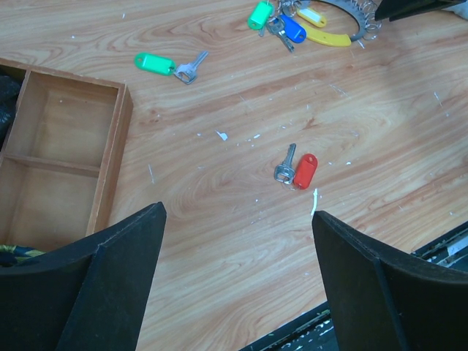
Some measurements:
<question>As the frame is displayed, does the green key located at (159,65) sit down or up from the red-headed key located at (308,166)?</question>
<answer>Up</answer>
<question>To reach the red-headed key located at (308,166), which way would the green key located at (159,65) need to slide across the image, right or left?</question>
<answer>Right</answer>
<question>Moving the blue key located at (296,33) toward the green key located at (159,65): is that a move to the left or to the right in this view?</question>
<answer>Left</answer>
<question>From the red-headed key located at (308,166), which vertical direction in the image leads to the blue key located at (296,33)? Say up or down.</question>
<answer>Up</answer>
